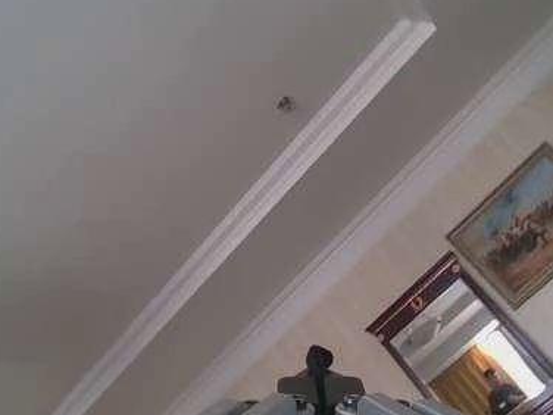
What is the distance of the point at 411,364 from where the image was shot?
11.471 ft

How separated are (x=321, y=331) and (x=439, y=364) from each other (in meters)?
0.841

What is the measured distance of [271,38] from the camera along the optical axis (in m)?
2.411

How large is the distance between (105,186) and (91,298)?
30.20 inches

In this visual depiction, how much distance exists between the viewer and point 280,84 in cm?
263.8

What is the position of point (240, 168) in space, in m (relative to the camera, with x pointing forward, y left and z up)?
(2.900, 0.177, 0.189)

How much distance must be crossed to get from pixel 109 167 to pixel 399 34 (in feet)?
4.956

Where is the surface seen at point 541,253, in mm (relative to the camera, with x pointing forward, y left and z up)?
(3255, -1522, -267)

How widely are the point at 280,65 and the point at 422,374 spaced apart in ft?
6.758

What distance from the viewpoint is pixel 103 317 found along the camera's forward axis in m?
3.112

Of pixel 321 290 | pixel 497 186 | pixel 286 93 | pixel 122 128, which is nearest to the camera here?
pixel 122 128

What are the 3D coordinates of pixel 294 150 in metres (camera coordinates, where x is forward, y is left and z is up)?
(3.017, -0.096, 0.287)

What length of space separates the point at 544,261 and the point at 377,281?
1027 mm

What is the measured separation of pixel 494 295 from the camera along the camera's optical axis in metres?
3.345

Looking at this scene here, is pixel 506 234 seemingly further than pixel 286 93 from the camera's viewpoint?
Yes

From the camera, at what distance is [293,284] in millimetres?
3941

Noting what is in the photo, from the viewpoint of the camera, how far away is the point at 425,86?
3.149 meters

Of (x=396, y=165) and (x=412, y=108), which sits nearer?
(x=412, y=108)

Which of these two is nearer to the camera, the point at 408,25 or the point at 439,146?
the point at 408,25

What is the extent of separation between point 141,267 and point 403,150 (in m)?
1.688

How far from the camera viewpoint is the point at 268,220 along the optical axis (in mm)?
3169

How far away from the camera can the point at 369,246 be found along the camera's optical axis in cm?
381.4

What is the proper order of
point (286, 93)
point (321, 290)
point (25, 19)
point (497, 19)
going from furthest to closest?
point (321, 290) → point (497, 19) → point (286, 93) → point (25, 19)
